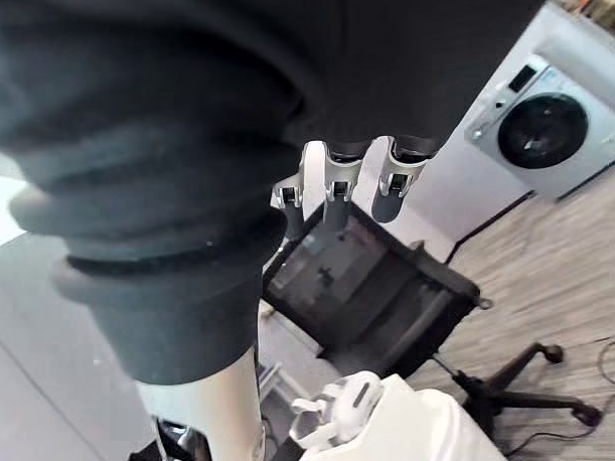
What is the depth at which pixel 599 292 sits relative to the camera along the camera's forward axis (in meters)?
1.02

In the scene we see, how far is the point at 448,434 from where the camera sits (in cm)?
60.7

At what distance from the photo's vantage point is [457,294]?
0.85 metres

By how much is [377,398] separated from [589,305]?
878 mm

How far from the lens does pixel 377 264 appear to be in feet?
2.98

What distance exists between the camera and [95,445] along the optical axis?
1.08 m

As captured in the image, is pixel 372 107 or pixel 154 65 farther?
pixel 372 107

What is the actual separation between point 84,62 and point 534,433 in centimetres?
120.3

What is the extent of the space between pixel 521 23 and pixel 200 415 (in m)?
0.11

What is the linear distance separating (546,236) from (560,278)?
39.8 centimetres

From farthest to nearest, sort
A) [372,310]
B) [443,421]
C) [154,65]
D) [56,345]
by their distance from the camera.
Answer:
[56,345] > [372,310] > [443,421] > [154,65]

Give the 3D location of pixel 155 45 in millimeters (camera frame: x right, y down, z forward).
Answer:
(-20, -24, 41)

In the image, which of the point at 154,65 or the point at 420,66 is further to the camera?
the point at 420,66

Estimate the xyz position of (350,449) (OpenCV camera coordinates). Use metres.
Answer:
(0.079, 0.395, 0.534)

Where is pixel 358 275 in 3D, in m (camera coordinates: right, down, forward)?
(0.155, 0.135, 0.909)

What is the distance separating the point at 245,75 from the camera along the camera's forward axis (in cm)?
5.0

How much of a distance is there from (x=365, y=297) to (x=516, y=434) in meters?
0.60

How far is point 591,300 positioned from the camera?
102.4 cm

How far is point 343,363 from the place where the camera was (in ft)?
2.98

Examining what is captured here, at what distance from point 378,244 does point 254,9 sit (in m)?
0.90

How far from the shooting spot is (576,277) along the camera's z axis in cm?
116.1

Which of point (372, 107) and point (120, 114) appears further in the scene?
point (372, 107)

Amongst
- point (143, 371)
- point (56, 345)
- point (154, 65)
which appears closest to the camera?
point (154, 65)
